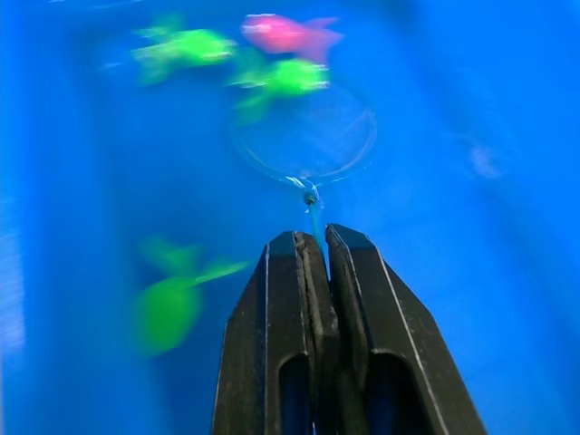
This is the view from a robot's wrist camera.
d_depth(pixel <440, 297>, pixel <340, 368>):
8.9cm.
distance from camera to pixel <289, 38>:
18.0cm.
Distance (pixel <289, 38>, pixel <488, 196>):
12.6cm.
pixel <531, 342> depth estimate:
14.9cm.
